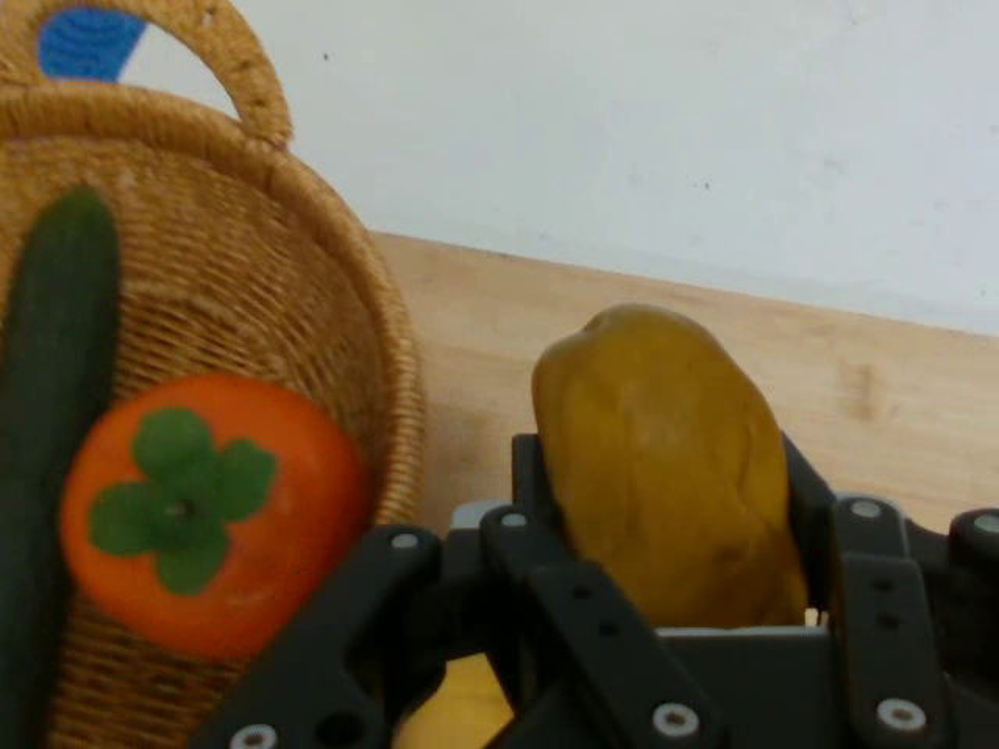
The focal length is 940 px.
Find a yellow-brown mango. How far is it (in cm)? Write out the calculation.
Position in the image: (668, 468)
Edges: (553, 490), (784, 452)
Size in the image = √((784 - 553)² + (490 - 452)²) = 234 px
Actual size ≈ 4.1 cm
Depth = focal length · actual size / size in the image = 940 · 4.1 / 234 = 16.5 cm
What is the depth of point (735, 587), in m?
0.152
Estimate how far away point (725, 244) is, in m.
0.399
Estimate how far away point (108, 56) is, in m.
0.505
